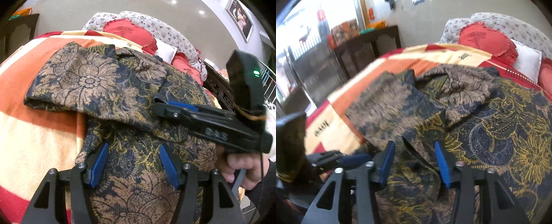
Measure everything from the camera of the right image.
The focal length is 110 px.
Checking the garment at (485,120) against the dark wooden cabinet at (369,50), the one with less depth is the garment.
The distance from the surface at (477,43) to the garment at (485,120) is 56.8 centimeters.
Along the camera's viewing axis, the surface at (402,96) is 18.1 centimeters out.
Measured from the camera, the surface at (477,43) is 44.3 centimeters away.
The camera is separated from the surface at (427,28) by 106.1 centimeters.
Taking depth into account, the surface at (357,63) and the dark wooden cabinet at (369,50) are 91.2 centimeters apart.
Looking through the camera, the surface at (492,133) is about 12.5 centimeters away.
